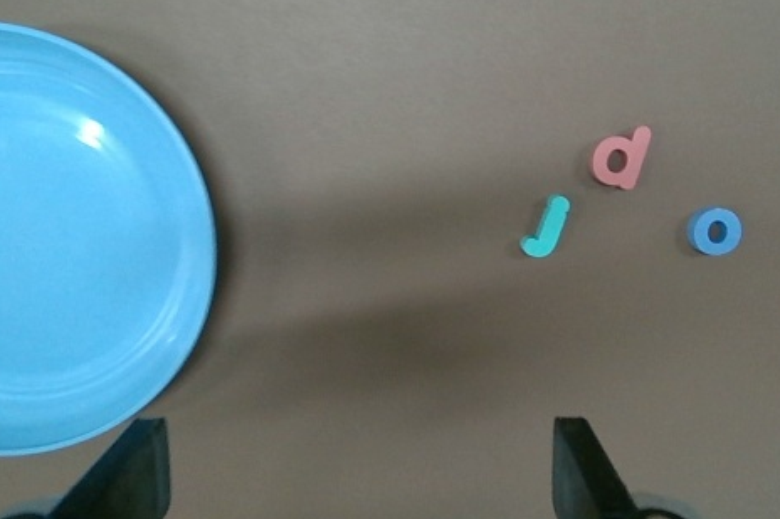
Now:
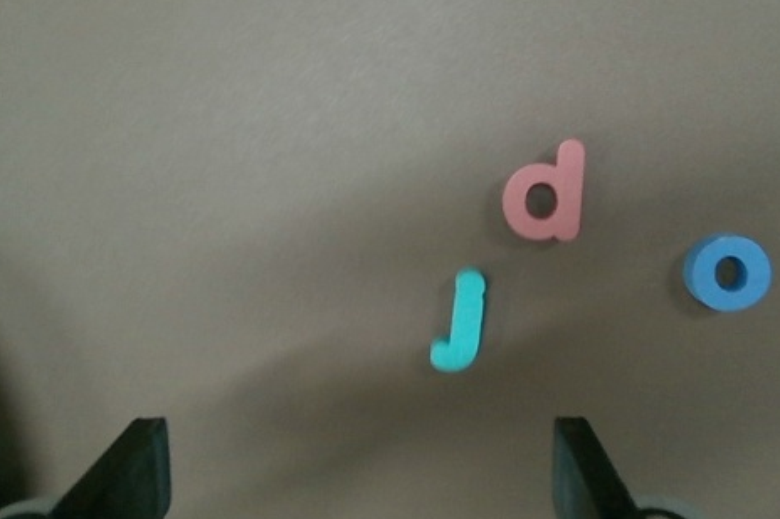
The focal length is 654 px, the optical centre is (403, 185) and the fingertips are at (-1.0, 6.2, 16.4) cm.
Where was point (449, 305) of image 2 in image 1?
[540, 215]
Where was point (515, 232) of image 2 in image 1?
[595, 177]
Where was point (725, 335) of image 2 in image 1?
[705, 270]
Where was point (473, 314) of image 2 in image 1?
[557, 224]
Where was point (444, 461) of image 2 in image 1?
[512, 314]
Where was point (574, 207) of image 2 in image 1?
[635, 169]
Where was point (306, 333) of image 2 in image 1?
[442, 213]
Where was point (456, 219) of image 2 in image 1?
[559, 161]
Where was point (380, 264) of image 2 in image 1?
[502, 179]
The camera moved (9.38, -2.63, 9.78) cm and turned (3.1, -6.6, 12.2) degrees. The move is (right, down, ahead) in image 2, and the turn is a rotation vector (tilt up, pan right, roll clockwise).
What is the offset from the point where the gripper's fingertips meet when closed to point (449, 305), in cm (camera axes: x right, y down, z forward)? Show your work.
Same point in image 1: (540, 215)
Lens distortion: small
Corrected for the turn = (540, 215) rotated by (-3.1, 6.6, -12.2) degrees = (628, 213)
Parallax in x = 628 − 449 = 179 px
Pixels from centre = 628 − 403 = 225 px
Depth = (focal length × move right − pixels from centre × move ahead) / parallax = (654 × 9.38 − 225 × 9.78) / 179 = (6134.52 − 2200.5) / 179 = 3934.02 / 179 = 22.0 cm
Right of the camera = (x − centre x) × depth / focal length = (449 − 403) × 22.0 / 654 = 1.5 cm
Down from the camera = (y − centre y) × depth / focal length = (305 − 185) × 22.0 / 654 = 4.0 cm
Offset = (right, down, depth) − fingertips = (1.5, 4.0, 22.0) − (-1.0, 6.2, 16.4) = (2.5, -2.2, 5.6) cm
Between the fingers? no
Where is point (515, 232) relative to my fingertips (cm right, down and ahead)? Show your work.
Same point in image 1: (595, 177)
Lens distortion: small
Corrected for the turn = (595, 177) rotated by (-3.1, 6.6, -12.2) degrees = (677, 162)
Parallax in x = 677 − 515 = 162 px
Pixels from centre = 677 − 403 = 274 px
Depth = (focal length × move right − pixels from centre × move ahead) / parallax = (654 × 9.38 − 274 × 9.78) / 162 = (6134.52 − 2679.72) / 162 = 3454.8 / 162 = 21.3 cm
Right of the camera = (x − centre x) × depth / focal length = (515 − 403) × 21.3 / 654 = 3.6 cm
Down from the camera = (y − centre y) × depth / focal length = (232 − 185) × 21.3 / 654 = 1.5 cm
Offset = (right, down, depth) − fingertips = (3.6, 1.5, 21.3) − (-1.0, 6.2, 16.4) = (4.6, -4.7, 4.9) cm
Between the fingers? no
